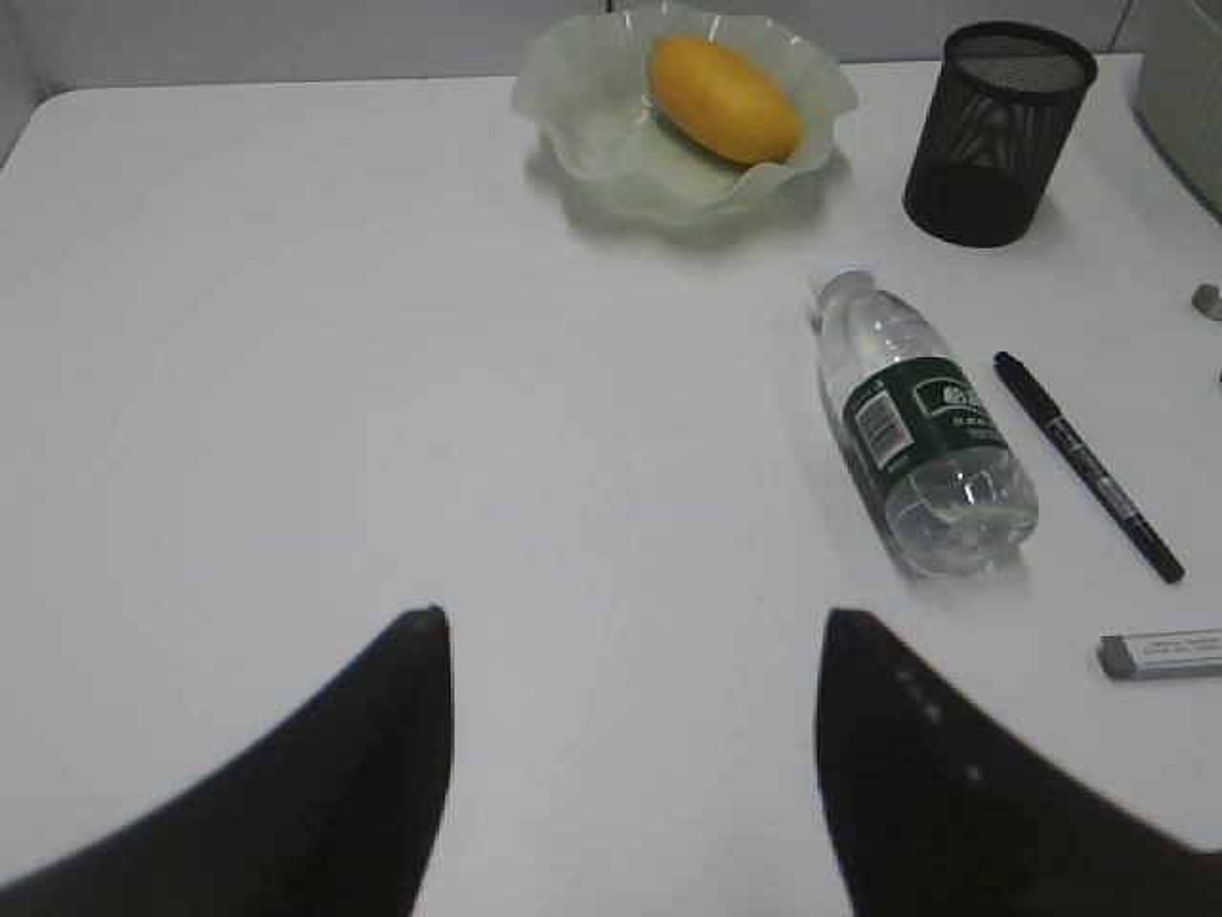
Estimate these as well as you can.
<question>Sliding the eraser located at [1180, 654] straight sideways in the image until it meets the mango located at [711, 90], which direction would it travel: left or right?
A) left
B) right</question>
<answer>A</answer>
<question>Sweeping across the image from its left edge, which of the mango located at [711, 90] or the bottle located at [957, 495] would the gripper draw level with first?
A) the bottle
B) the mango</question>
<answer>B</answer>
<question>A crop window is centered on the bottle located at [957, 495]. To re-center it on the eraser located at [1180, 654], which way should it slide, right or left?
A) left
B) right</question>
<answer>B</answer>
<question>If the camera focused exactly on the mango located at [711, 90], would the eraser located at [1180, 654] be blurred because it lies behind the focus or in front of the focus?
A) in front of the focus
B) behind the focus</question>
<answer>A</answer>
